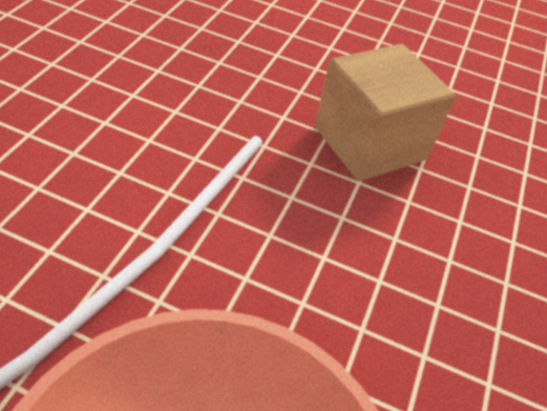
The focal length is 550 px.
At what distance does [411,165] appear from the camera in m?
0.219

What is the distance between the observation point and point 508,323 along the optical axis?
0.578 feet

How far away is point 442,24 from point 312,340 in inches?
8.04

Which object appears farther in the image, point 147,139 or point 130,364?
point 147,139

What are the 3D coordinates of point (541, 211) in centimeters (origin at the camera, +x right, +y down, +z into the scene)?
(10.3, 0.2, 21.1)

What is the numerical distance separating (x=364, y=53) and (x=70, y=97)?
0.118 m

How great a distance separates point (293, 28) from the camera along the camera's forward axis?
0.275 meters

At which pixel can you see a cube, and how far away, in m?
[381,109], 0.186 m

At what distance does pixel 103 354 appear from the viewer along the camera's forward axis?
133 millimetres

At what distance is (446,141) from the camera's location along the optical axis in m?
0.232

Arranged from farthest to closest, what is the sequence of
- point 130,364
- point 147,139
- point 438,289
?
point 147,139, point 438,289, point 130,364

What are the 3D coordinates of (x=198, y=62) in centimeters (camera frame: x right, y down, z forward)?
(-3.3, -6.4, 24.7)

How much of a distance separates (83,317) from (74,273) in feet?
0.061

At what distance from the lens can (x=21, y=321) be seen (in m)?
0.156

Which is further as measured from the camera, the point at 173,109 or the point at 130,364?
the point at 173,109

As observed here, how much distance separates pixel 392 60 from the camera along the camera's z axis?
0.206 m

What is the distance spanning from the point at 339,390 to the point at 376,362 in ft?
0.102

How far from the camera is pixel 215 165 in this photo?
0.206 m
